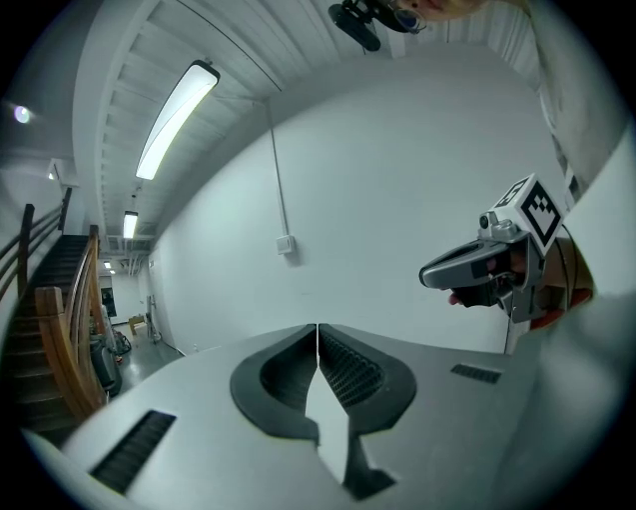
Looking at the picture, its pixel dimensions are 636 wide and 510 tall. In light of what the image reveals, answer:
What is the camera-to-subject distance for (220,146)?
1.141m

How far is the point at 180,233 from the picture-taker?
1.485 meters

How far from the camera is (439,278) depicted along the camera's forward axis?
0.147 meters

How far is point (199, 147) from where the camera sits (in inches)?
44.20

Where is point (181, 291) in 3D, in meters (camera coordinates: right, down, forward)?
(-1.738, 0.467, 1.507)

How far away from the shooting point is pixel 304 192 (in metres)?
0.759

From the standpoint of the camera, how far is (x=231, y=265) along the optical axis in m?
1.013

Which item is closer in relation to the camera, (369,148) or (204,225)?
(369,148)

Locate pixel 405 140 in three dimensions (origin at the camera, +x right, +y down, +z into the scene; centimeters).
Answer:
(41.3, -53.9, 54.7)

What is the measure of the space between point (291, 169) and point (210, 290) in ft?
3.942

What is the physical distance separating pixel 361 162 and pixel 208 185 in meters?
1.398

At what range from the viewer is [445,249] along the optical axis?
50.0 centimetres

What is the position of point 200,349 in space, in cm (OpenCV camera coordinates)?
(-142.7, 114.8, 137.8)

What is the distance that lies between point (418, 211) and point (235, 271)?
1.143m

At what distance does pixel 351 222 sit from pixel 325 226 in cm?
12.6

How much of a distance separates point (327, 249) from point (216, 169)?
1.333 m

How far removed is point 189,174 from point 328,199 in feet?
6.472

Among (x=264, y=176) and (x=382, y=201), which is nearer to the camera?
(x=382, y=201)

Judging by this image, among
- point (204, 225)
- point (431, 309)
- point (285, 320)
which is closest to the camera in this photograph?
point (431, 309)

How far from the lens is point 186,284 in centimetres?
141.8

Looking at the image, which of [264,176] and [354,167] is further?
[264,176]

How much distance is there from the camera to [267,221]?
0.861 meters

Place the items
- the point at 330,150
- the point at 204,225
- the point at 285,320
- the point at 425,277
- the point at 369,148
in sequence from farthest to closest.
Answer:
the point at 204,225
the point at 285,320
the point at 330,150
the point at 369,148
the point at 425,277
